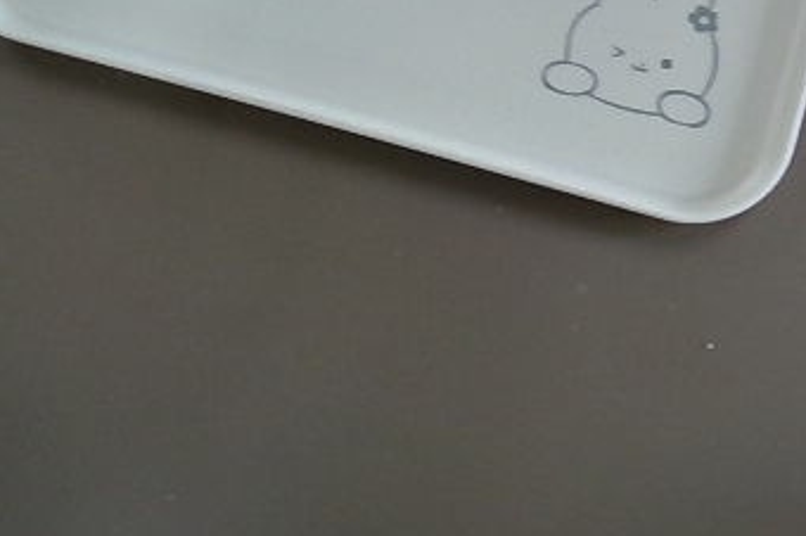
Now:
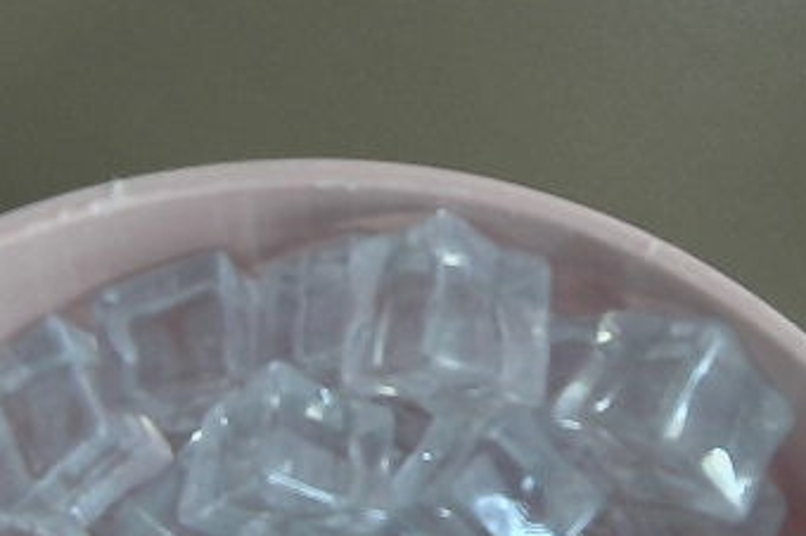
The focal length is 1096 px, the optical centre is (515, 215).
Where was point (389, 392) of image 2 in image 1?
out of view
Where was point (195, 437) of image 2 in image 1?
out of view
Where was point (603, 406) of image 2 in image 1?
out of view
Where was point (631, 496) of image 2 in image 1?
out of view
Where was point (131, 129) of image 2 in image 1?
out of view
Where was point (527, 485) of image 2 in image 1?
out of view
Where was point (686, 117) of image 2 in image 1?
out of view
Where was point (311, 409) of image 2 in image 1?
out of view
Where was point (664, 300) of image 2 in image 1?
out of view
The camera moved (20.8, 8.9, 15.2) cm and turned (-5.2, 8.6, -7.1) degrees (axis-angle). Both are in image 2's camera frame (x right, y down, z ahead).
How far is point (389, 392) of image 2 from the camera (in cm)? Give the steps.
In image 1: out of view, so can't triangulate
Depth by eye: about 15.8 cm
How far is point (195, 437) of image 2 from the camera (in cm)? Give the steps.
In image 1: out of view, so can't triangulate
Depth by eye: about 16.0 cm
